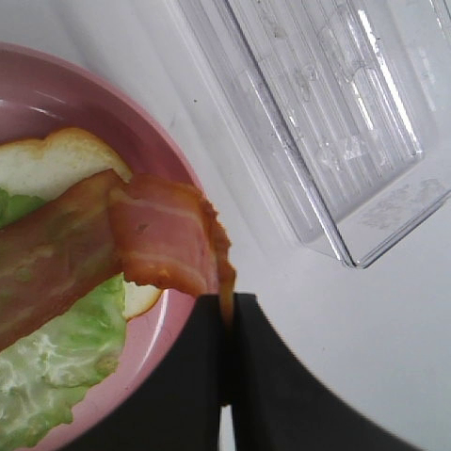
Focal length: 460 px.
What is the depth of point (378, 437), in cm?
6.2
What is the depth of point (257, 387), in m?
0.08
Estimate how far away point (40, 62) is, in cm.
19.9
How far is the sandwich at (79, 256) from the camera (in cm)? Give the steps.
Actual span ≈ 12.4 cm
Opposite edges: (79, 129), (79, 400)
Apparent span = 400 − 129 = 271 px
Distance = focal length × actual span / apparent span = 460 × 12.4 / 271 = 21.0 cm
